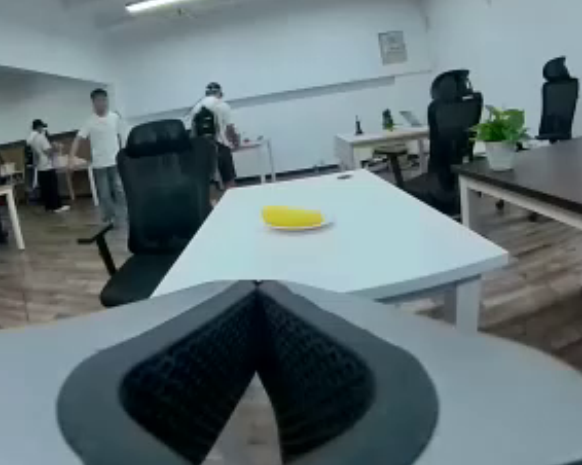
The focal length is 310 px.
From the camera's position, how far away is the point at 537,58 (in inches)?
91.49

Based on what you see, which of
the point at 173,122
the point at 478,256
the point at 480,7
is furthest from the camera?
the point at 480,7

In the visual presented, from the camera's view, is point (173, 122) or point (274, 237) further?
point (173, 122)

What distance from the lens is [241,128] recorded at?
4.81 metres

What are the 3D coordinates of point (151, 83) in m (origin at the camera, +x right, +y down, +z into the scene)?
(-2.407, -2.436, 4.545)

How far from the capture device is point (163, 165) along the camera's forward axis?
146.1cm

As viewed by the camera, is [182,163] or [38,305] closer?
[182,163]

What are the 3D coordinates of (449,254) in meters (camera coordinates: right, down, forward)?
(0.268, 0.047, 0.528)

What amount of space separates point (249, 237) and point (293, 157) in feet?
14.34

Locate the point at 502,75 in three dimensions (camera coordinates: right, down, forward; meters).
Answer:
(2.472, -1.585, 2.904)

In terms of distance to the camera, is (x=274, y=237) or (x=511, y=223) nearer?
(x=274, y=237)

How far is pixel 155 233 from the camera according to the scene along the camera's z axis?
4.972 ft

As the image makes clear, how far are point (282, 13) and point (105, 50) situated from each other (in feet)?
10.85

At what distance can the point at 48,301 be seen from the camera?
1933 millimetres

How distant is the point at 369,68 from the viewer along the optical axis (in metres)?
4.42

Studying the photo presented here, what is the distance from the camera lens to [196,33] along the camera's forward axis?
167.20 inches

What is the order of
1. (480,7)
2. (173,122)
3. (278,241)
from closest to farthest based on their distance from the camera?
(278,241) < (173,122) < (480,7)

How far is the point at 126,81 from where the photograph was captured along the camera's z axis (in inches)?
178.70

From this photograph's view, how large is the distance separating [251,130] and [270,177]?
2.732ft

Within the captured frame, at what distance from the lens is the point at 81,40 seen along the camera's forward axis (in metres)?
3.67

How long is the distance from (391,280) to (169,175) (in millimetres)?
1288

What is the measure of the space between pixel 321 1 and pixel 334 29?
1.762ft

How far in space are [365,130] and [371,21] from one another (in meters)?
1.80
